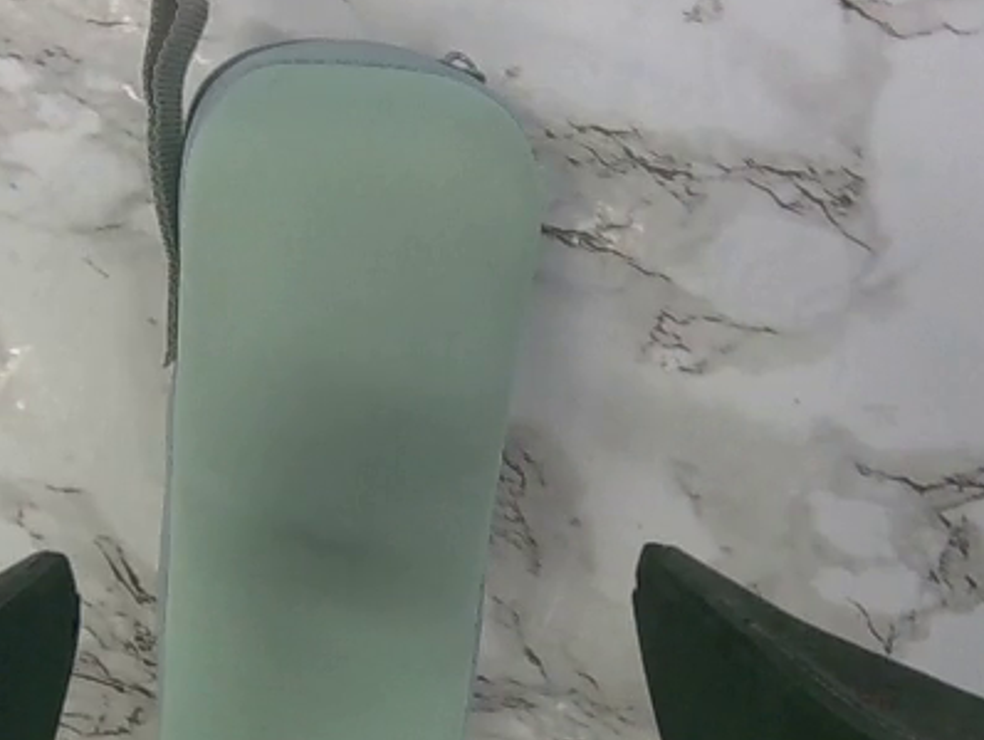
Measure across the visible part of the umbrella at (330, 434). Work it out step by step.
Actual size ≈ 6.3 cm
Endpoints: (169, 438), (502, 431)
Size in the image = √((502 - 169)² + (438 - 431)²) = 333 px
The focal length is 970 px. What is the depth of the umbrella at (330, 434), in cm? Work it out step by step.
Distance = focal length · actual size / size in the image = 970 · 6.3 / 333 = 18.4 cm
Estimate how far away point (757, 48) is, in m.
0.207
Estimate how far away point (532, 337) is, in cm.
22.9
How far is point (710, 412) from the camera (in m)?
0.232
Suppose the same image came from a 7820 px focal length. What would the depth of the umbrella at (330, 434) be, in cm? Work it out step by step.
Distance = focal length · actual size / size in the image = 7820 · 6.3 / 333 = 147.9 cm
